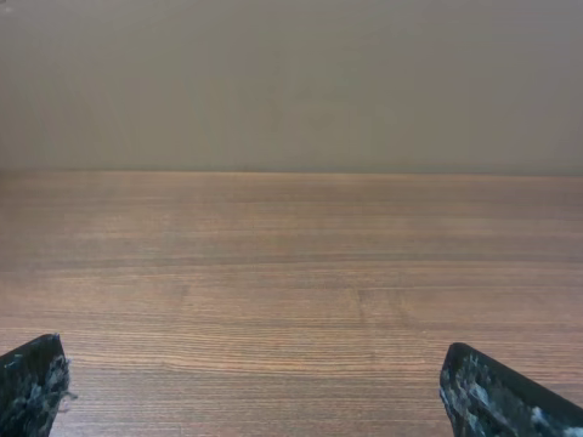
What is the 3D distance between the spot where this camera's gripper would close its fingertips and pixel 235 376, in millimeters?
215

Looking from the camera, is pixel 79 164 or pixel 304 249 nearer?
pixel 304 249

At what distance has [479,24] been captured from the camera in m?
0.545

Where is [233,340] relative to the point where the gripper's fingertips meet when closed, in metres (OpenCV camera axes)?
(-0.039, 0.066, 0.226)

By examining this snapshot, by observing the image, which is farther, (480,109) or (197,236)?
(480,109)

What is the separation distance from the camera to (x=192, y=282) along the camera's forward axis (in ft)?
1.258

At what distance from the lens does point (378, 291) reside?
1.258 ft

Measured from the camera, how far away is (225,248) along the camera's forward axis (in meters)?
0.437

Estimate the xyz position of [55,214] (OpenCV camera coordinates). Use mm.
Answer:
(-309, -6, 489)

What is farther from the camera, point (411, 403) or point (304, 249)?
point (304, 249)

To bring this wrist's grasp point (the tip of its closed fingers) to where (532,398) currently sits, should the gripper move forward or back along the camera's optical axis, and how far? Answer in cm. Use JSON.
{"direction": "back", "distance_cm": 2.5}

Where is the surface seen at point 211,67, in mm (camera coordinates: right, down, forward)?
(-115, -217, 558)

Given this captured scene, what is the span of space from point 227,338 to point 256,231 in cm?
17.0

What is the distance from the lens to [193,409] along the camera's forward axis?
26.5 cm

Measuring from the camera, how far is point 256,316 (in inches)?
13.67

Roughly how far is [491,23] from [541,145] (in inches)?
8.15

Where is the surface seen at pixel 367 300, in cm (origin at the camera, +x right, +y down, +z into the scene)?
(6.9, 7.6, 37.2)

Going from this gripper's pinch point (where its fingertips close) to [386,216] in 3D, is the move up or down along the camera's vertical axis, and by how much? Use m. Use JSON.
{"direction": "up", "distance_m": 0.036}

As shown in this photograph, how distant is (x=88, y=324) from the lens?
0.326 metres

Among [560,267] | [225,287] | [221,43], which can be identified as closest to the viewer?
[225,287]

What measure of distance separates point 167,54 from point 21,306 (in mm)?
383

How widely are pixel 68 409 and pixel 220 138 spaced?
1.438 ft

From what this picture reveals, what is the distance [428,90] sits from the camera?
58.6 centimetres

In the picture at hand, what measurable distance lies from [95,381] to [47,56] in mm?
488

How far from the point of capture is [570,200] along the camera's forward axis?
0.570 meters

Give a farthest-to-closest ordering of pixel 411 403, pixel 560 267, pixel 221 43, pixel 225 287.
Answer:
pixel 221 43, pixel 560 267, pixel 225 287, pixel 411 403

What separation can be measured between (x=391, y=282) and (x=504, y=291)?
0.346 ft
